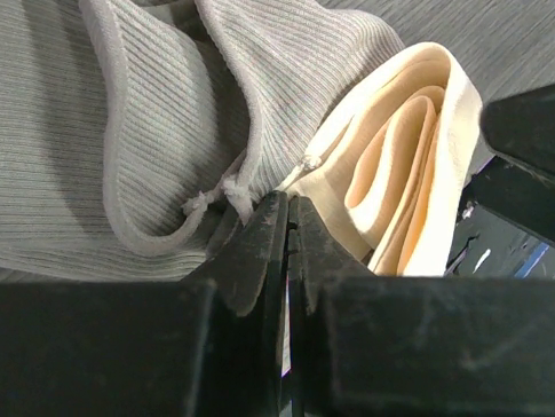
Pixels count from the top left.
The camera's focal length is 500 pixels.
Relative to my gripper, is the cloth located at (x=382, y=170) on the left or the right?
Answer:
Right.
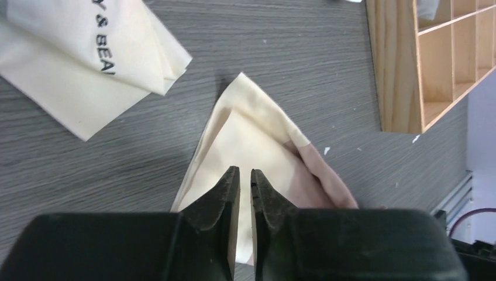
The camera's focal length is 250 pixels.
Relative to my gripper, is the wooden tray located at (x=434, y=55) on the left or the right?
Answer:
Right.
